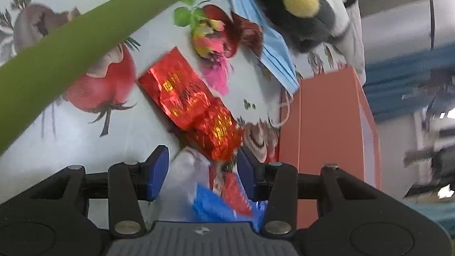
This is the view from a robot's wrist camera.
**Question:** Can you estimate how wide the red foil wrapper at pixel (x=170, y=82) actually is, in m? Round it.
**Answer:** 0.06 meters wide.

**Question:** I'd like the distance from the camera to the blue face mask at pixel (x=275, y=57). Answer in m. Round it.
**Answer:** The camera is 0.36 meters from the blue face mask at pixel (x=275, y=57).

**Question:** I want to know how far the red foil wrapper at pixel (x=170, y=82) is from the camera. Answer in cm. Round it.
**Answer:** It's roughly 21 centimeters from the lens.

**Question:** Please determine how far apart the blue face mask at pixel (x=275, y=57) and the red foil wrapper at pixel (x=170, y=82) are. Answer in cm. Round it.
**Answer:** I'd say 21 centimeters.

